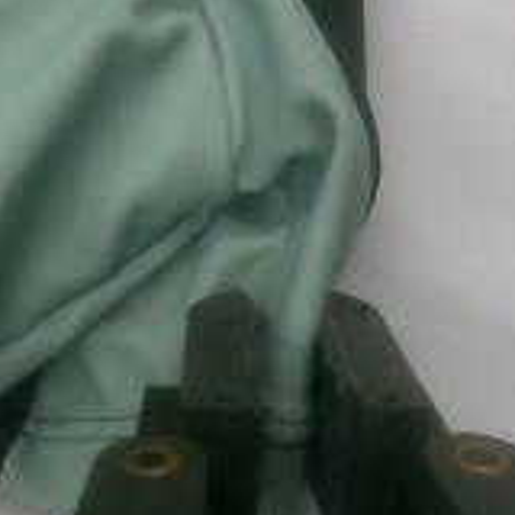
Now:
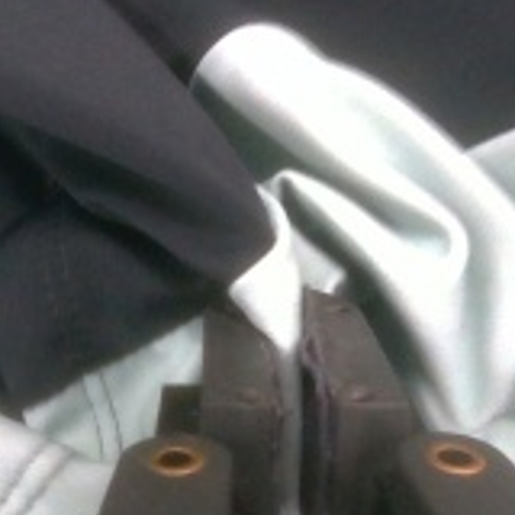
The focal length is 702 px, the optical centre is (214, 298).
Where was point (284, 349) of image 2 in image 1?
moved
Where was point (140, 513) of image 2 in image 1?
on the gripper
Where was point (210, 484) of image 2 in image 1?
on the gripper
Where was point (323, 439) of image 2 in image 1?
on the gripper
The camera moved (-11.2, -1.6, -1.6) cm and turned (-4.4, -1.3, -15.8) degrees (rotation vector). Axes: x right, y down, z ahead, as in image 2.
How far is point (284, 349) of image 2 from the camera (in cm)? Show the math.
Same point in image 1: it moved, so can't triangulate
Depth ~ 9.2 cm
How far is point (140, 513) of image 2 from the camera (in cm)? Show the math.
Same point in image 1: it moves with the camera, so can't triangulate
Depth ~ 6.2 cm
